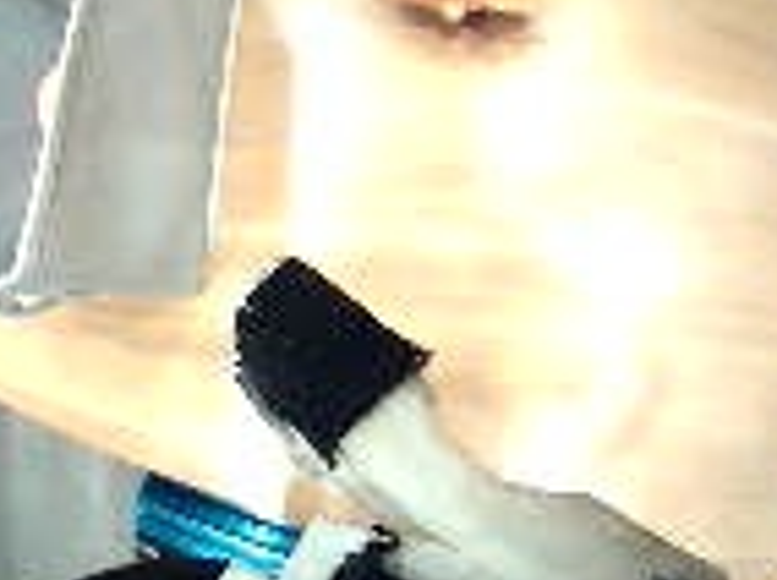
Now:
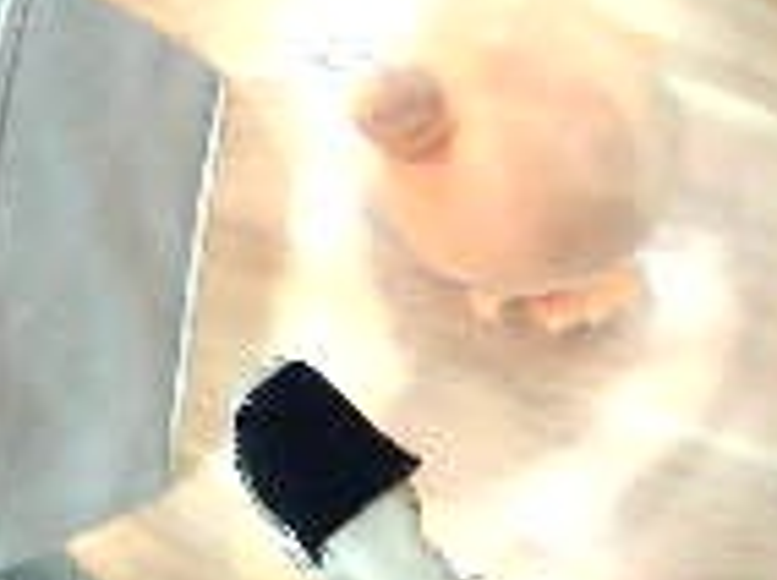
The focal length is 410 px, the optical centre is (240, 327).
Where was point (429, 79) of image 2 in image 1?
out of view
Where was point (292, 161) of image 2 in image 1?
[298, 2]
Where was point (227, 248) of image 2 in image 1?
[251, 65]
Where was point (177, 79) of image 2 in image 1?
out of view
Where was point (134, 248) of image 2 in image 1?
[187, 39]
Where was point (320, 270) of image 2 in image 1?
[328, 56]
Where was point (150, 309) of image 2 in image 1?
[195, 91]
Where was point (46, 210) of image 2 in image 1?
out of view
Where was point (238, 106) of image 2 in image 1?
out of view
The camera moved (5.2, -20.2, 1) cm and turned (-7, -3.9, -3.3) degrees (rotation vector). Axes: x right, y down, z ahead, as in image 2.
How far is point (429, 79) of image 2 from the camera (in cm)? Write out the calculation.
In image 1: out of view, so can't triangulate
Estimated depth ≈ 10.2 cm
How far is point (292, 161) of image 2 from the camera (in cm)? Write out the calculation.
In image 1: (298, 2)
Lens distortion: too large to triangulate
Estimated depth ≈ 23.6 cm
